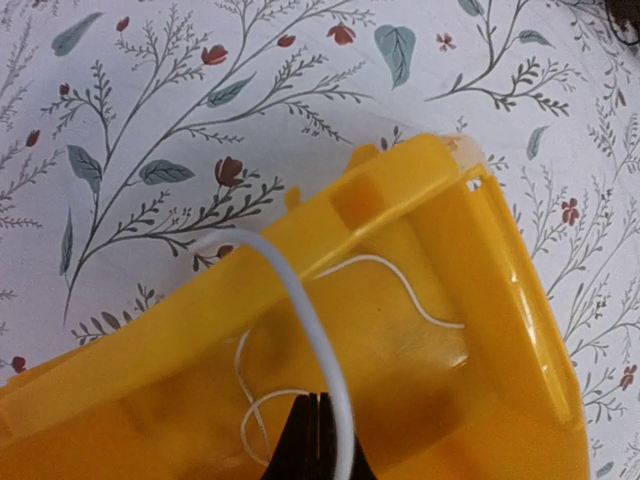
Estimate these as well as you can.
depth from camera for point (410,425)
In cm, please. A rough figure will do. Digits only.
12
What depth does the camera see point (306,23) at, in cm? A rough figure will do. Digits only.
13
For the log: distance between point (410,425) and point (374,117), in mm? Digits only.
128
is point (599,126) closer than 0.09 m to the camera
No
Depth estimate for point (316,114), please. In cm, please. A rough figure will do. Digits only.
13
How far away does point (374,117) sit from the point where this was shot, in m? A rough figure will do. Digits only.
0.13
